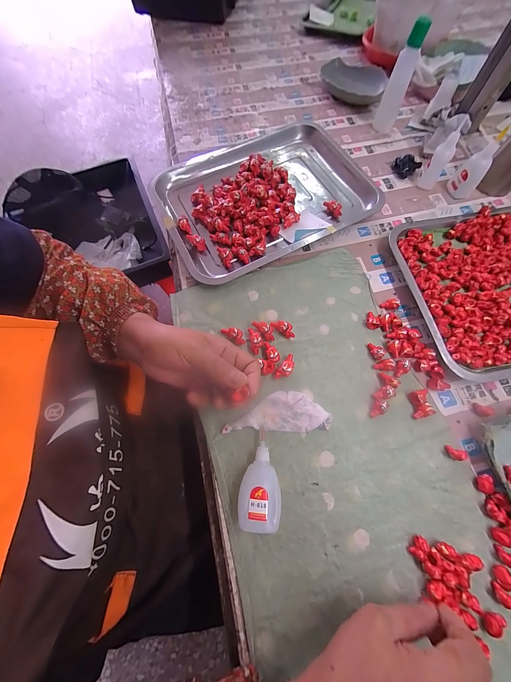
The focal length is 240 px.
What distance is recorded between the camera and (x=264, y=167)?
1.447 feet

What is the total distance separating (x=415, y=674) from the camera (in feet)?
0.561

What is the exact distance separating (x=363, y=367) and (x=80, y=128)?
2525 mm

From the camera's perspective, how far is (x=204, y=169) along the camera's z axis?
439 millimetres

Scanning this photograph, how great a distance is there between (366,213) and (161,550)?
1.879 ft

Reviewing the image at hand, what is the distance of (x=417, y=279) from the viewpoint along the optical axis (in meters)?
0.361

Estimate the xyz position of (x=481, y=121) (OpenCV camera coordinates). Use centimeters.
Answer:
(43.6, -42.3, 46.7)

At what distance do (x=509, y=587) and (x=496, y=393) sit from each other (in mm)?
203

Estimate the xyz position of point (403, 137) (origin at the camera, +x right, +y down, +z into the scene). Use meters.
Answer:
(0.296, -0.406, 0.484)

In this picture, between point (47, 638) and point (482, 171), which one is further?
point (482, 171)

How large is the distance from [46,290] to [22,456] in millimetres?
196

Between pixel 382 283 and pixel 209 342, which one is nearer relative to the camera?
pixel 209 342

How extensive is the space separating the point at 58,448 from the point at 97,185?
0.895 meters

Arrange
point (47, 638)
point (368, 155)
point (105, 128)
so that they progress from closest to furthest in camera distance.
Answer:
point (47, 638) → point (368, 155) → point (105, 128)

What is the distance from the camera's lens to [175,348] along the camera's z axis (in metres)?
0.245

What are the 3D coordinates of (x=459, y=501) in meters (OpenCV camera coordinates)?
(0.233, 0.183, 0.277)

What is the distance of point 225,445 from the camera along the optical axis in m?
0.298

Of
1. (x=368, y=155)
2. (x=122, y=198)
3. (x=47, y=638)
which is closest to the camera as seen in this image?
(x=47, y=638)

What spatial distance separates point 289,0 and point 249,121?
2.080ft

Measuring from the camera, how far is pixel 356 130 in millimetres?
497

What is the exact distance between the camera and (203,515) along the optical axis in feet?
1.100

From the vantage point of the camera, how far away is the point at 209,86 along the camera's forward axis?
1.878 feet

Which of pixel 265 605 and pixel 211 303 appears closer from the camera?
pixel 265 605
